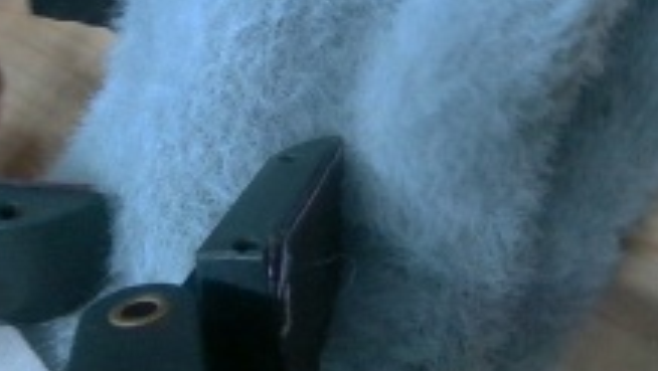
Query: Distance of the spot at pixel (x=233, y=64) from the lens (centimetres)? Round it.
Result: The depth is 10 centimetres.
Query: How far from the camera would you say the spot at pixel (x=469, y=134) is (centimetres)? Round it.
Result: That's 8 centimetres.
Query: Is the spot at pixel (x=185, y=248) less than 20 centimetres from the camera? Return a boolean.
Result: true
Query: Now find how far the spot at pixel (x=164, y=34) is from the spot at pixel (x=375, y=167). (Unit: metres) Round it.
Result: It comes to 0.04 metres.
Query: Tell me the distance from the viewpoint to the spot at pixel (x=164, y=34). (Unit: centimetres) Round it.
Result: Maybe 11 centimetres.
